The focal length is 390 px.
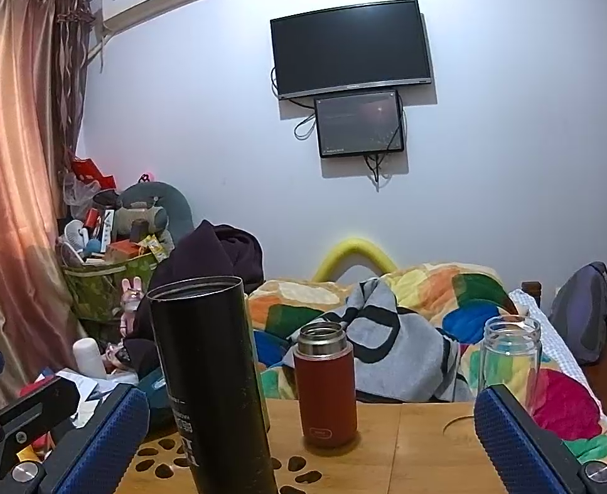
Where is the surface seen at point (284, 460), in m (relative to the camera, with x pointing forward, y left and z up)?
(0.356, 0.021, -0.218)

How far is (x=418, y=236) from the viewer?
6.019ft

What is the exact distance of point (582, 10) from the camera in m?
1.340

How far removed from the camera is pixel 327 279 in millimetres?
1986

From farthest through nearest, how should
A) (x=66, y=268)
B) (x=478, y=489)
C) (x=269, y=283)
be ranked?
(x=66, y=268) → (x=269, y=283) → (x=478, y=489)

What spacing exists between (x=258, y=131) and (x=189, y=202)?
0.562 metres

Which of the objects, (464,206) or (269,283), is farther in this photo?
(464,206)

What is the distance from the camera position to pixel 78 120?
6.832ft

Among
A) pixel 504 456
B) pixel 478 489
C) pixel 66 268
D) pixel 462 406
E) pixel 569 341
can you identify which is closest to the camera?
pixel 504 456

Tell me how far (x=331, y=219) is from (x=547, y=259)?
1.127 metres

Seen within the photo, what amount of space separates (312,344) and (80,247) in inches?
76.80

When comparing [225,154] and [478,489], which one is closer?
[478,489]

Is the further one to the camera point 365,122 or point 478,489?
point 365,122

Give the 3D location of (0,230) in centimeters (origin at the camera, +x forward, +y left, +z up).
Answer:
(148.7, 149.7, 11.7)

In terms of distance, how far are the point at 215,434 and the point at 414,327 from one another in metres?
0.544

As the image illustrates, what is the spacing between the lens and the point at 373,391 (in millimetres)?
554

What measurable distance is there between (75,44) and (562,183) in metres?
2.908

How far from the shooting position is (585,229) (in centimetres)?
157.6

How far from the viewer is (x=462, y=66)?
1.604 meters

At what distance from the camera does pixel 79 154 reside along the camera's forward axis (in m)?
2.187

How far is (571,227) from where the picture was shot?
1.600 meters

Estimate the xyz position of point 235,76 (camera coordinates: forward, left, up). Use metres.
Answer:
(1.899, 0.357, 0.908)

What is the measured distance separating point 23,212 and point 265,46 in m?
1.515
